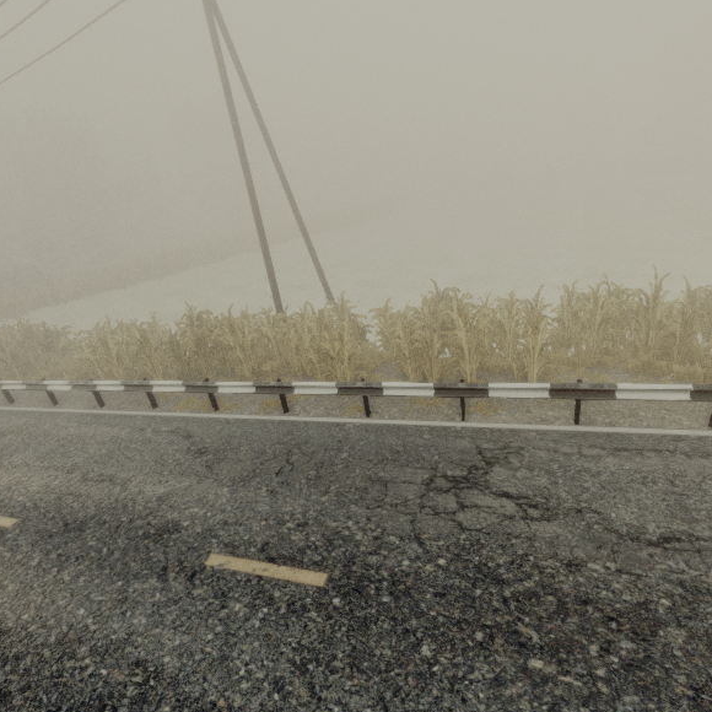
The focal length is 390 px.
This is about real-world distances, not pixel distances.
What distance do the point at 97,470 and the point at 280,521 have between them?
4.53 meters

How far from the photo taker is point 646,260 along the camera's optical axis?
18.0m

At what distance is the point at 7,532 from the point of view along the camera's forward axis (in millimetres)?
6557

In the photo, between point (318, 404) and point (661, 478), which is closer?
point (661, 478)

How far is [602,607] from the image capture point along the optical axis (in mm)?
3952

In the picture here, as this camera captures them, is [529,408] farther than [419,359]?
No

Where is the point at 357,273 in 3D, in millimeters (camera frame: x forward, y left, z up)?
(25415, -135, 5297)

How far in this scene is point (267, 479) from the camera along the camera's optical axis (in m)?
6.74

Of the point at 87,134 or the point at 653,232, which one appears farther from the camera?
the point at 87,134

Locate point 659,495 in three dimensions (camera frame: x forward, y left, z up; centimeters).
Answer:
(513, -404, -186)

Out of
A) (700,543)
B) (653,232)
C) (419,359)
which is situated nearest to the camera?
(700,543)

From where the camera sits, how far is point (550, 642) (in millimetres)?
3737

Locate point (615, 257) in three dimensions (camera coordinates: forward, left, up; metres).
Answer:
(19.40, -12.82, 4.85)

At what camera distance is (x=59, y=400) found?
12.2m

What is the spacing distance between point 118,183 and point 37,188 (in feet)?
72.2

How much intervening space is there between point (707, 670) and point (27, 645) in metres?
7.18

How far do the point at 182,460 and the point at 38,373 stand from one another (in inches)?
399

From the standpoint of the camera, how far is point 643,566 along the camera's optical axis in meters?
4.27

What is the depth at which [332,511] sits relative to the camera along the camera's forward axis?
228 inches

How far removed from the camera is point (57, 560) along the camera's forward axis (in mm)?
5798

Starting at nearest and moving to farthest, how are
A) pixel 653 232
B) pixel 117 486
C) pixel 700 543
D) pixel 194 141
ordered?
pixel 700 543
pixel 117 486
pixel 653 232
pixel 194 141

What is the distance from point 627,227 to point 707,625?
28.0 m
